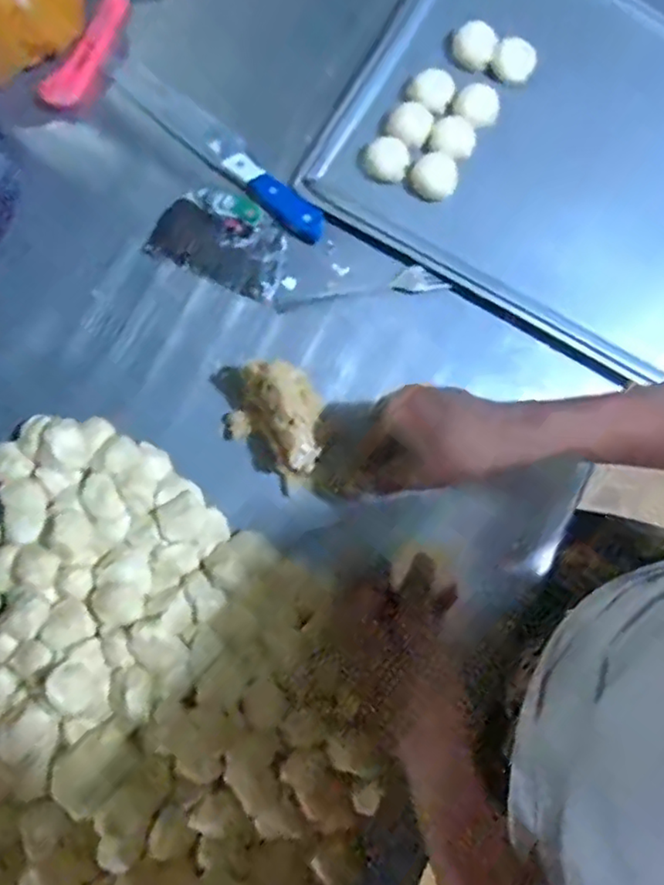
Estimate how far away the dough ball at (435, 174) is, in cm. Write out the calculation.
Edge pixels: (406, 177), (458, 177)
Physical size across the line of sight ≈ 4.7 cm
Apparent size = 458 - 406 = 52 px
Focal length ≈ 620 px
Depth = focal length · physical size / apparent size = 620 · 4.7 / 52 = 56.0 cm
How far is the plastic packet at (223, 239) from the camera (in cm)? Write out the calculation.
Edge pixels: (156, 223), (281, 280)
Physical size across the line of sight ≈ 12.8 cm
Apparent size = √((281 - 156)² + (280 - 223)²) = 137 px
Depth = focal length · physical size / apparent size = 620 · 12.8 / 137 = 57.9 cm
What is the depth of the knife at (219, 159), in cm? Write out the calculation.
Edge pixels: (119, 67), (323, 235)
Physical size across the line of sight ≈ 25.0 cm
Apparent size = √((323 - 119)² + (235 - 67)²) = 264 px
Depth = focal length · physical size / apparent size = 620 · 25.0 / 264 = 58.7 cm
